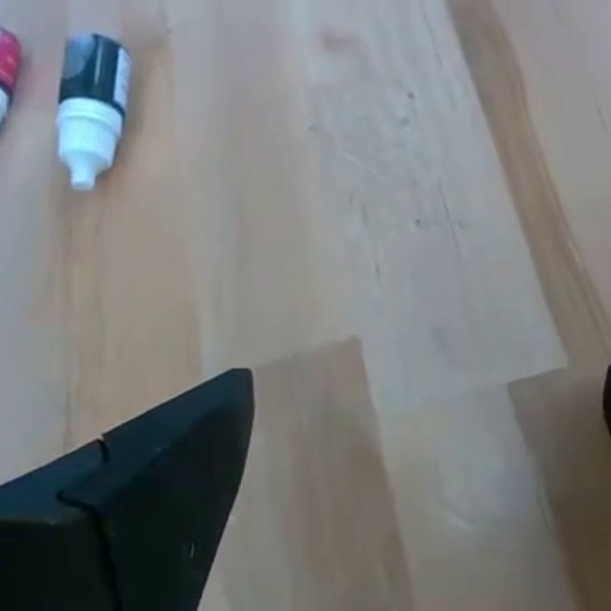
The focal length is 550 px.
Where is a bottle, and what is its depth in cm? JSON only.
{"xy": [94, 92], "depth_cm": 16.5}
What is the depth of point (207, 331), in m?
0.15
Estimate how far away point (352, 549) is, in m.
0.12
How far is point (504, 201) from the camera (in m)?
0.13
